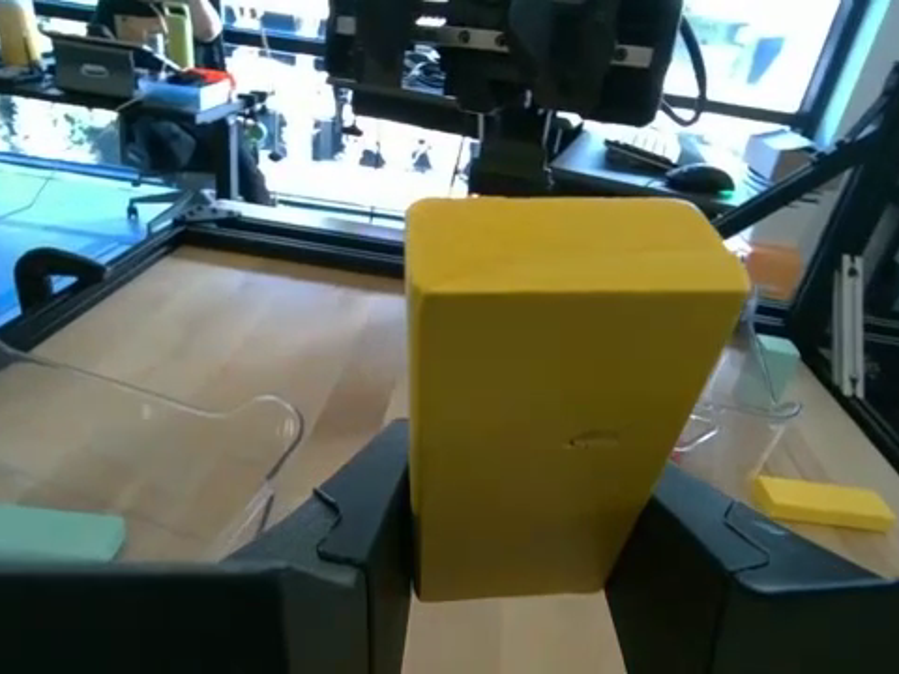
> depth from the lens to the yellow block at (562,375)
About 6.8cm
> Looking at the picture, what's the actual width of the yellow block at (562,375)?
About 3.4cm
